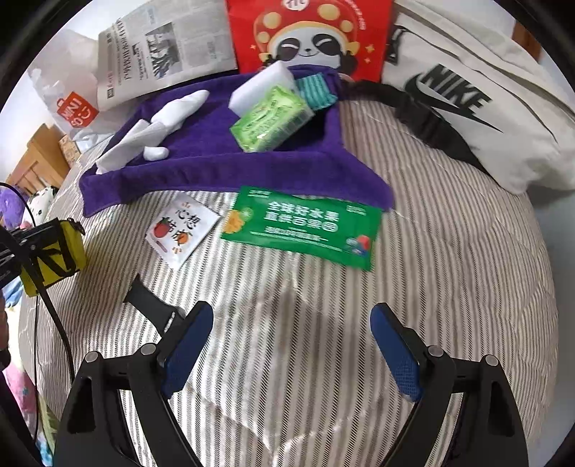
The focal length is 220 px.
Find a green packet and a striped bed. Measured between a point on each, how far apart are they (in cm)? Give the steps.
Green packet: pixel (302, 226), depth ≈ 17.3 cm
Striped bed: pixel (449, 269), depth ≈ 15.2 cm
Gap in the image plane ≈ 13.0 cm
Depth gap = 17.3 − 15.2 = 2.1 cm
Straight-line distance = √(gap in the image plane² + depth gap²) = √(13.0² + 2.1²) = 13.2 cm
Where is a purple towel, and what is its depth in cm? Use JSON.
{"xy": [216, 169], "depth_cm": 18.1}
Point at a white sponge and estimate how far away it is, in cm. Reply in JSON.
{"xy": [262, 86], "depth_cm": 20.7}
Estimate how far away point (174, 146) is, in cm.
24.1
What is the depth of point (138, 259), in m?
0.178
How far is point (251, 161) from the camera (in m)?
0.172
